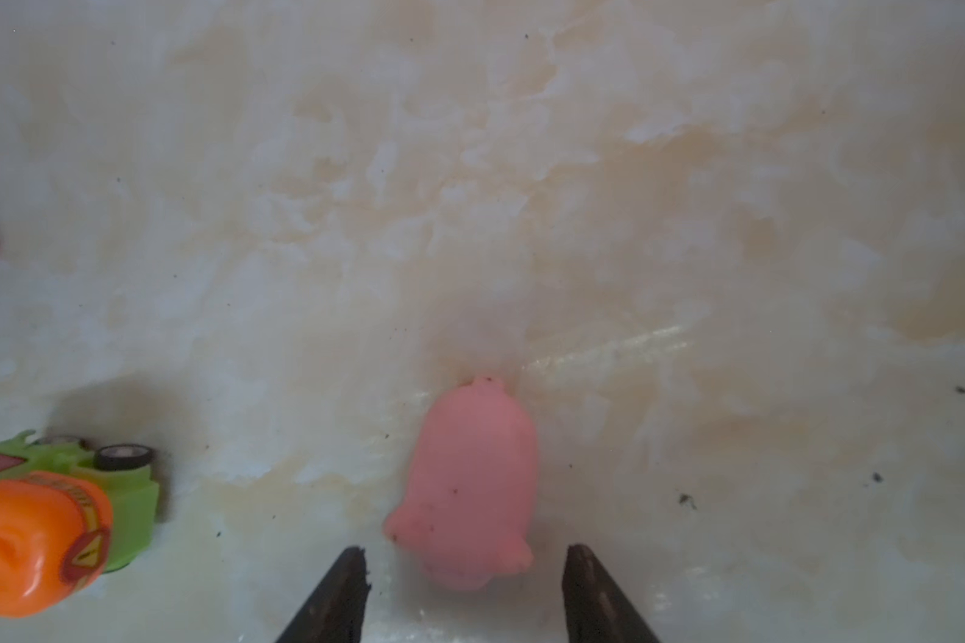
Up or down in image to aim the jaws at the pink pig @ x=459, y=521 ... up
